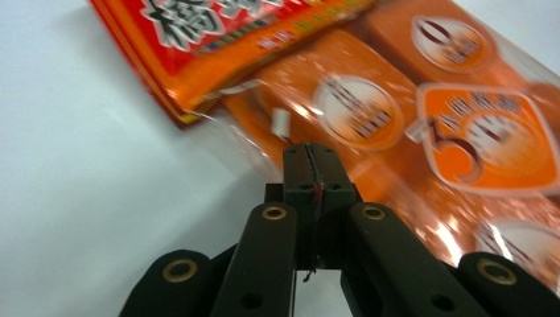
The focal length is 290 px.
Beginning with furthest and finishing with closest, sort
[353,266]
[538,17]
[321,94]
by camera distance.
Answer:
[538,17]
[321,94]
[353,266]

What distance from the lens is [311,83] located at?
0.104 m

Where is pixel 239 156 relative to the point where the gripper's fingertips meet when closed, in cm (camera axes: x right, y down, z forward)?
(-2.7, -0.8, 0.7)

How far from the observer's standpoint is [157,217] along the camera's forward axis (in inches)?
4.24

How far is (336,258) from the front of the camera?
0.077m

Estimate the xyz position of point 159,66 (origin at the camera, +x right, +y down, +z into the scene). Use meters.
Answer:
(-0.052, -0.040, 0.123)

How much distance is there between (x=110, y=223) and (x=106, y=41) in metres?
0.091

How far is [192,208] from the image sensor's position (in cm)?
11.1

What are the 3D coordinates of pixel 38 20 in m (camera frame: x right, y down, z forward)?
(-0.118, -0.067, 0.139)

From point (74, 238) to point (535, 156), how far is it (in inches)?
6.44

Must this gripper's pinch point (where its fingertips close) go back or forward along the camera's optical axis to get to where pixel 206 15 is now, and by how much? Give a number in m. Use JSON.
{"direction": "forward", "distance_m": 0.022}

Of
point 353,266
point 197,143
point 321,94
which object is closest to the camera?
point 353,266

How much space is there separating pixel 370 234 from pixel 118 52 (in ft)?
0.462

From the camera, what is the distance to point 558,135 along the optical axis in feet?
0.339

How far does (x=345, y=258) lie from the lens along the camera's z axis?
0.248 ft

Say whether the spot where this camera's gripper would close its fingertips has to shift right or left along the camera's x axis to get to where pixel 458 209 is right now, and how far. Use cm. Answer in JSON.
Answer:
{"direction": "right", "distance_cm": 4.6}

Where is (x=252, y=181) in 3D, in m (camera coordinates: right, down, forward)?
(-0.011, 0.009, 0.112)

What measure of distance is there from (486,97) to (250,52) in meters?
0.097

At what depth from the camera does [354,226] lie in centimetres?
6.7

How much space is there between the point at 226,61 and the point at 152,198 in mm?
66

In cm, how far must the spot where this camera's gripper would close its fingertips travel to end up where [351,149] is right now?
2.5

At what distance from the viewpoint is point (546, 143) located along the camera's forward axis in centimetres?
10.1

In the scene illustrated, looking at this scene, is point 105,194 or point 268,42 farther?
point 268,42

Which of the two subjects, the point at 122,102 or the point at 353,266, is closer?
the point at 353,266

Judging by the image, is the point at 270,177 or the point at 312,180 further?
the point at 270,177

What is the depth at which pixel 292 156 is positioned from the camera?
3.52 inches

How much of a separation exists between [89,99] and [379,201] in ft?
0.416
